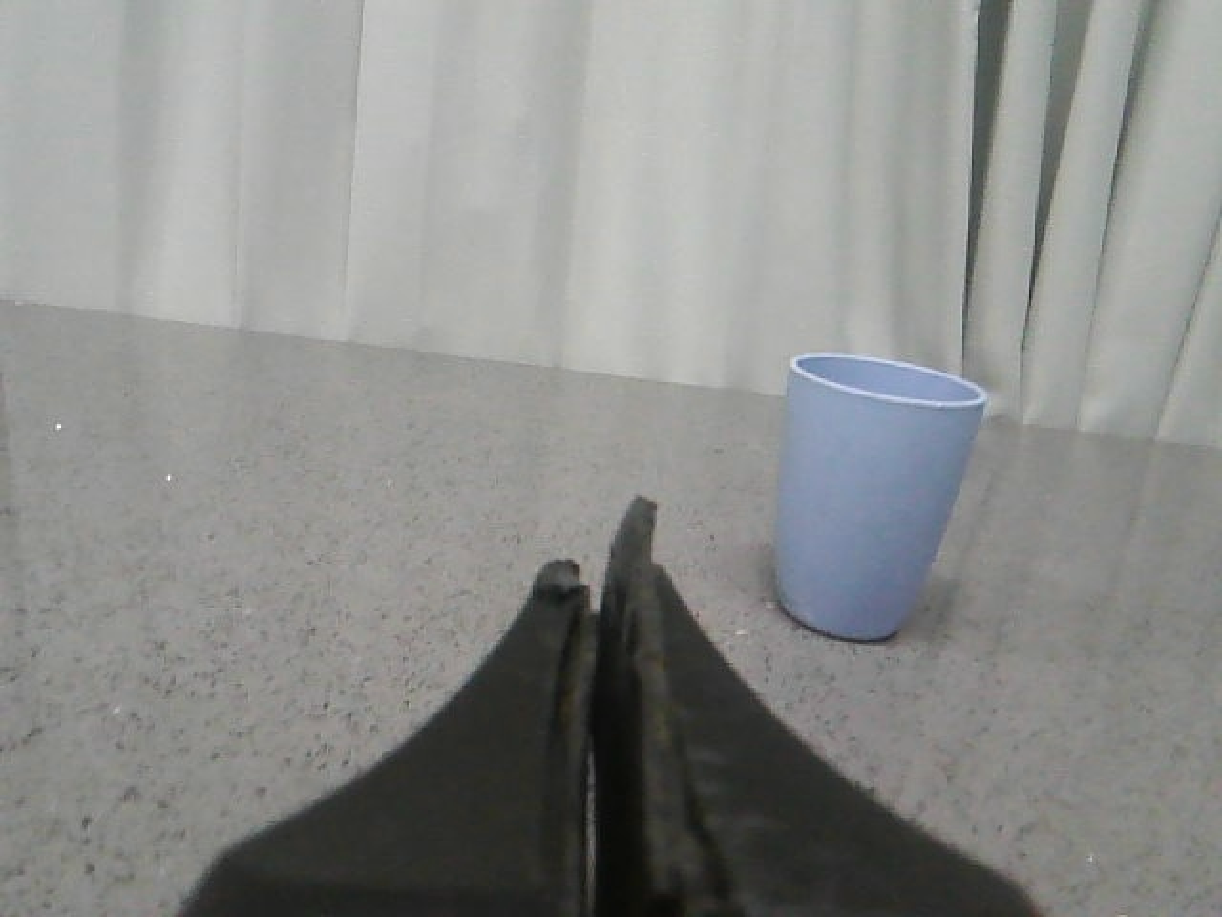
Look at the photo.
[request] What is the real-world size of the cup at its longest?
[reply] 12.3cm
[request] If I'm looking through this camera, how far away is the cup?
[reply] 35.2cm
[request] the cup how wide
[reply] 6.8cm
